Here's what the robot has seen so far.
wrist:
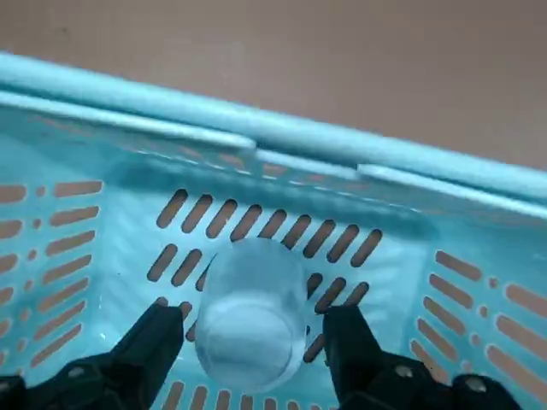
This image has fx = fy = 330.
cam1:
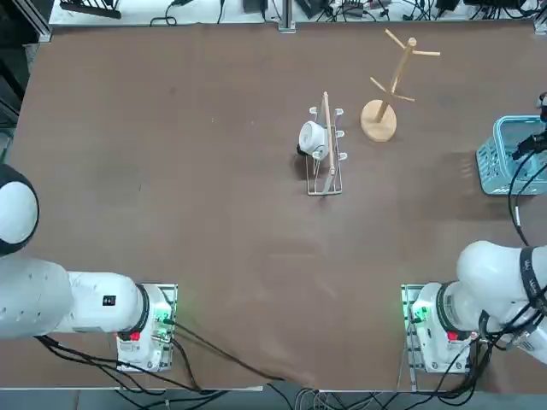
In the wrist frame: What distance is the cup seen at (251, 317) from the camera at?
about 0.158m

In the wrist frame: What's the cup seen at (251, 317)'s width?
about 0.057m

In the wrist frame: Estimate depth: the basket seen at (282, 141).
about 0.090m

